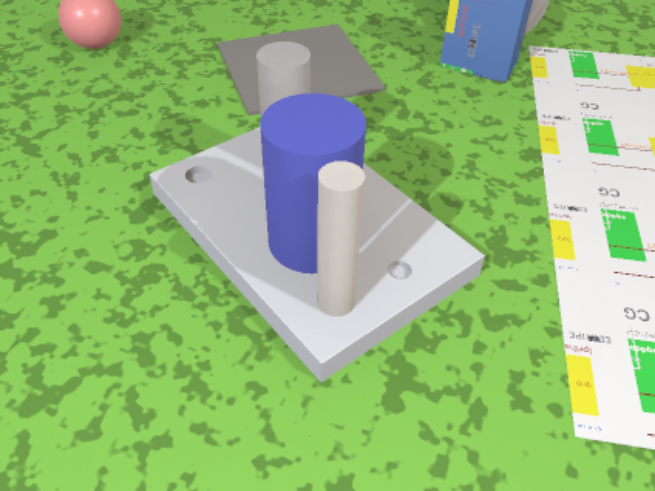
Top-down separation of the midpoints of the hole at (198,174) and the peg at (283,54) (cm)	4.6 centimetres
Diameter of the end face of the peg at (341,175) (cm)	1.6 centimetres
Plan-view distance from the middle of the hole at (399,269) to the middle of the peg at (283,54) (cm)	9.0 centimetres
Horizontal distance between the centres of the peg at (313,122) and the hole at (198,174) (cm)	7.4 centimetres
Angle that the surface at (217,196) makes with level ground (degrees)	0°
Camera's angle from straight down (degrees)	44°
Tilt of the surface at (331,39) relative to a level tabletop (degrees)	0°
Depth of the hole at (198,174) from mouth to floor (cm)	0.4 centimetres
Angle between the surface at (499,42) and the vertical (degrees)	0°
